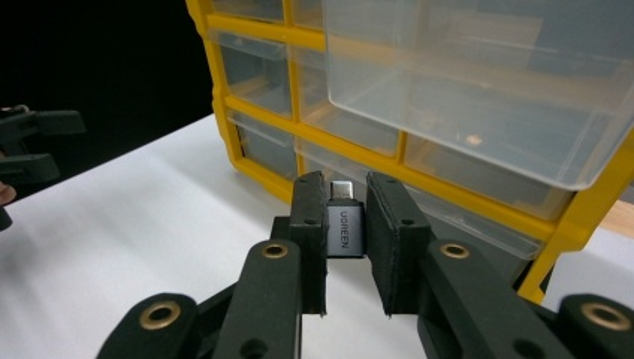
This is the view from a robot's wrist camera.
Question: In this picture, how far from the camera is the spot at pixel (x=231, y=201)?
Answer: 43.1 centimetres.

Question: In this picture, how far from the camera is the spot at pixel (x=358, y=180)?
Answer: 31.1 centimetres.

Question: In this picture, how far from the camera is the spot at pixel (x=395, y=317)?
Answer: 29.4 centimetres.

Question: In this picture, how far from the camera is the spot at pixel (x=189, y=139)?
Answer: 56.1 centimetres.

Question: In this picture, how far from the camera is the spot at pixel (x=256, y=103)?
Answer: 37.6 centimetres.

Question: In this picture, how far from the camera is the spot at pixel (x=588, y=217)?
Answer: 19.3 centimetres.

